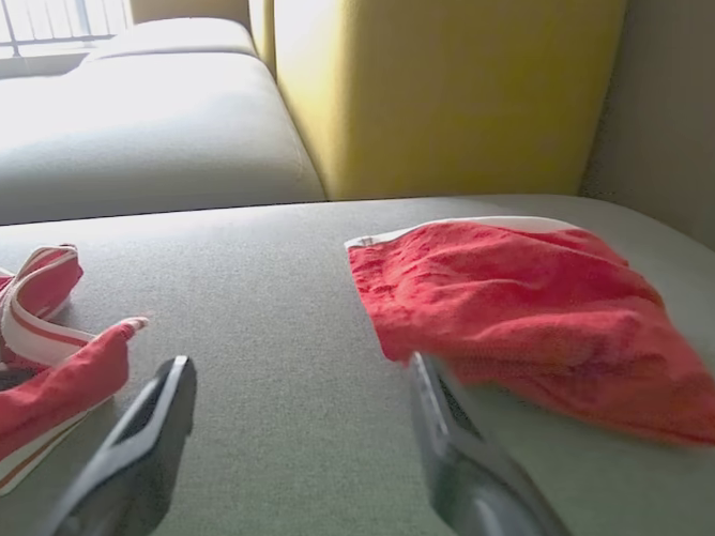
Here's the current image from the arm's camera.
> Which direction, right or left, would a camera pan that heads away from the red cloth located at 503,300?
left
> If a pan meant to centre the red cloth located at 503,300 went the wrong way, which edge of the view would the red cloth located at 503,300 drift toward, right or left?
right
